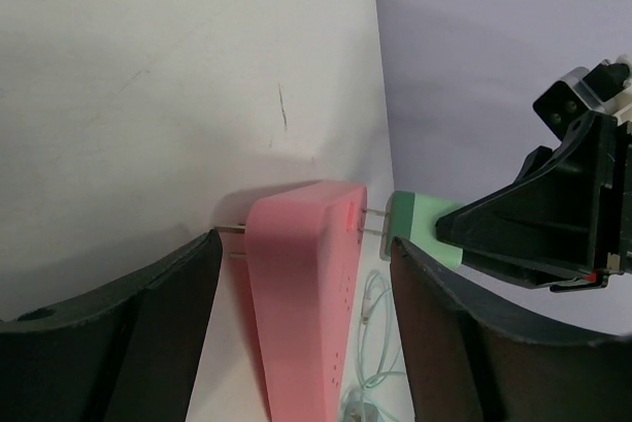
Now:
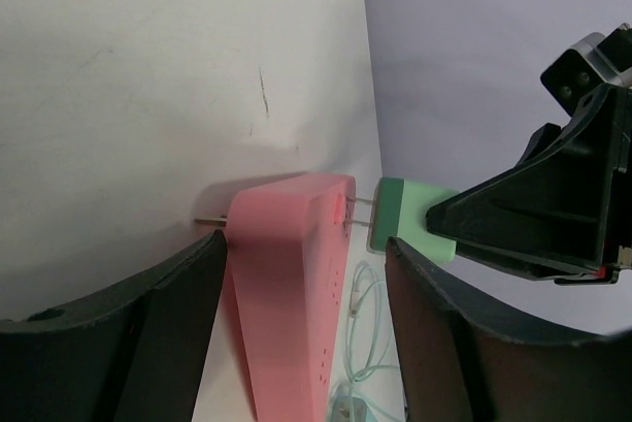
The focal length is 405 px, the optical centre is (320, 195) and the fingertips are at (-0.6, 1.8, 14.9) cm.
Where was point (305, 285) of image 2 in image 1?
[319, 288]
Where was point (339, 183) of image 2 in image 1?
[352, 191]
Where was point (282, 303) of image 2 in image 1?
[299, 306]
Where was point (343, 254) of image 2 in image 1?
[355, 260]
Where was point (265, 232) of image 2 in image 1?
[284, 239]
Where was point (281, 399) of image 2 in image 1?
[295, 400]
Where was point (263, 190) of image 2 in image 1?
[280, 198]
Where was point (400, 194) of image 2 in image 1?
[412, 206]
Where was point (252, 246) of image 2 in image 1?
[268, 251]
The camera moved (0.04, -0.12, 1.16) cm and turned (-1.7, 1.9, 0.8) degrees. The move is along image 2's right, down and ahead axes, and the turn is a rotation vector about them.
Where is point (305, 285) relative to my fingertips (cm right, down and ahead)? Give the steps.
Same point in image 1: (319, 288)
Lens distortion: small
Without the rotation = (319, 288) rotated by (1.7, -1.9, -0.8) degrees = (307, 276)
Parallax in y = 276 − 285 = -9 px, too small to triangulate
Estimated depth ≈ 15.6 cm
Right of the camera = (x − centre x) × depth ÷ focal length = (305 − 320) × 15.6 ÷ 405 = -0.6 cm
Down from the camera = (y − centre y) × depth ÷ focal length = (285 − 195) × 15.6 ÷ 405 = 3.5 cm
From the fingertips = (right, down, depth) − fingertips = (-0.6, 3.5, 15.6) − (-0.6, 1.8, 14.9) = (0.0, 1.7, 0.7) cm
Between the fingers? maybe
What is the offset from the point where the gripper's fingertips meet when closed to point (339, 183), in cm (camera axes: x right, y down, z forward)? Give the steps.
Same point in image 1: (352, 191)
Lens distortion: small
Without the rotation = (352, 191) rotated by (1.7, -1.9, -0.8) degrees = (338, 179)
Parallax in y = 179 − 183 = -4 px, too small to triangulate
Estimated depth ≈ 21.9 cm
Right of the camera = (x − centre x) × depth ÷ focal length = (339 − 320) × 21.9 ÷ 405 = 1.0 cm
Down from the camera = (y − centre y) × depth ÷ focal length = (183 − 195) × 21.9 ÷ 405 = -0.6 cm
From the fingertips = (right, down, depth) − fingertips = (1.0, -0.6, 21.9) − (-0.6, 1.8, 14.9) = (1.6, -2.4, 7.0) cm
Between the fingers? no
